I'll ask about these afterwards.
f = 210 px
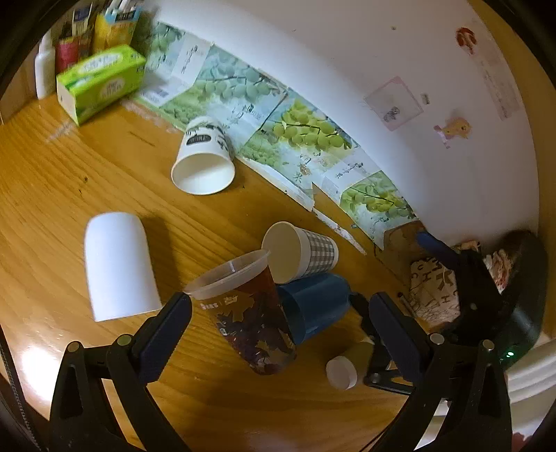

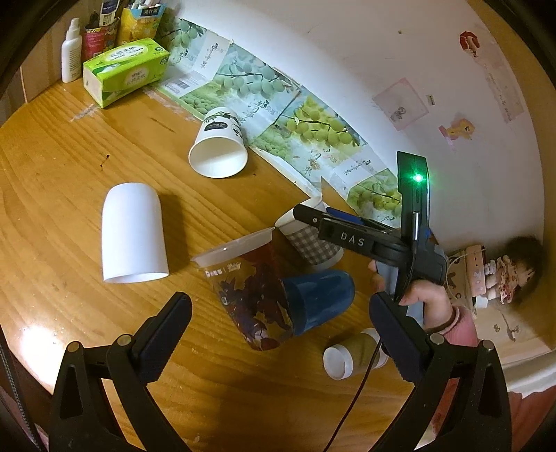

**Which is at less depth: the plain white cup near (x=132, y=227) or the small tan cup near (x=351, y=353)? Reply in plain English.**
Going with the plain white cup.

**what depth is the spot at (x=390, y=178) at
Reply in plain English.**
36.1 cm, roughly.

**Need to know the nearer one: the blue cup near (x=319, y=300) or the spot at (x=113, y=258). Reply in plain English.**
That would be the spot at (x=113, y=258).

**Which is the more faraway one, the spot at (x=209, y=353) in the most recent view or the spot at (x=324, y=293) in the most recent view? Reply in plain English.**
The spot at (x=324, y=293) in the most recent view, by depth.

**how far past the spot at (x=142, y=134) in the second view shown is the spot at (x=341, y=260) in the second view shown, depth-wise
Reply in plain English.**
Roughly 12.3 cm farther from the camera.

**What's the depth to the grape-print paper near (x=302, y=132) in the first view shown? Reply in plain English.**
Close to 33.6 cm.

